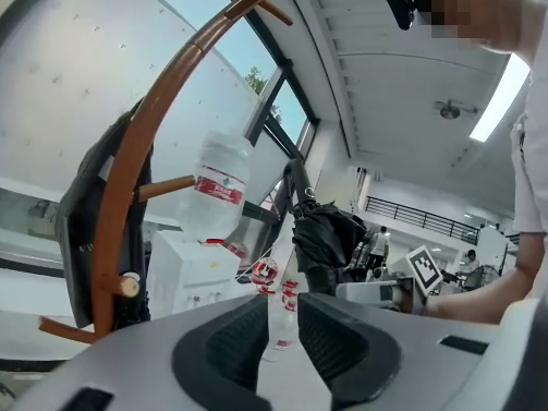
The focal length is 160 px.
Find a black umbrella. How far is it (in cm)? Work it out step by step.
Location: (329, 233)
Edges: (295, 229), (359, 220)
Size in the image = √((359 - 295)² + (229 - 220)²) = 65 px
Real size ≈ 8.8 cm
Depth = focal length · real size / size in the image = 160 · 8.8 / 65 = 21.7 cm
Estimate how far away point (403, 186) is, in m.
4.597
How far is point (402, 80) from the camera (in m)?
1.187
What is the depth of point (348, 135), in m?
2.295
